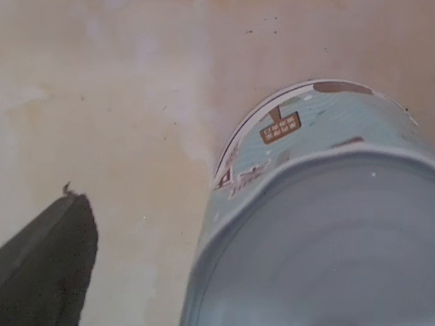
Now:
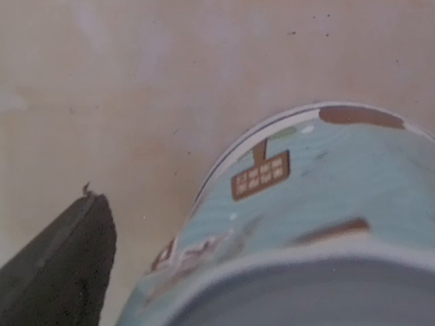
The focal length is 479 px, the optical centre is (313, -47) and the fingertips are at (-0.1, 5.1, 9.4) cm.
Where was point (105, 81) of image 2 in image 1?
[108, 74]
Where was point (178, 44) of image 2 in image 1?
[164, 44]
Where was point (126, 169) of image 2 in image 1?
[127, 138]
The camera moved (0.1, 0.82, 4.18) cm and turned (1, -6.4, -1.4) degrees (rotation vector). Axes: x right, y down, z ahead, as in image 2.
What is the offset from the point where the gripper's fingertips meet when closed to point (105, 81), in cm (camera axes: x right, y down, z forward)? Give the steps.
Same point in image 1: (108, 74)
Lens distortion: small
Corrected for the turn = (108, 74) rotated by (-1, 6.4, 1.4) degrees = (165, 74)
Shift in x = 165 − 105 = 60 px
Pixels from centre = 165 − 313 = -148 px
Depth = (focal length × move right − pixels from centre × move ahead) / shift = (479 × 0.1 − (-148) × 4.18) / 60 = (47.9 − (-618.64)) / 60 = 666.54 / 60 = 11.1 cm
Right of the camera ≈ -4.8 cm
Down from the camera ≈ 2.8 cm
From the fingertips = (right, down, depth) − fingertips = (-4.8, 2.8, 11.1) − (-0.1, 5.1, 9.4) = (-4.7, -2.3, 1.7) cm
Is that point where the fingertips would close? no
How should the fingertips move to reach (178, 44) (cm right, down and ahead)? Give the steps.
Same point in image 1: (164, 44)
Lens distortion: small
Corrected for the turn = (164, 44) rotated by (-1, 6.4, 1.4) degrees = (218, 47)
Shift in x = 218 − 178 = 40 px
Pixels from centre = 218 − 313 = -95 px
Depth = (focal length × move right − pixels from centre × move ahead) / shift = (479 × 0.1 − (-95) × 4.18) / 40 = (47.9 − (-397.1)) / 40 = 445 / 40 = 11.1 cm
Right of the camera = (x − centre x) × depth / focal length = (178 − 313) × 11.1 / 479 = -3.1 cm
Down from the camera = (y − centre y) × depth / focal length = (44 − (-47)) × 11.1 / 479 = 2.1 cm
From the fingertips = (right, down, depth) − fingertips = (-3.1, 2.1, 11.1) − (-0.1, 5.1, 9.4) = (-3.0, -3.0, 1.7) cm
Is that point where the fingertips would close? no
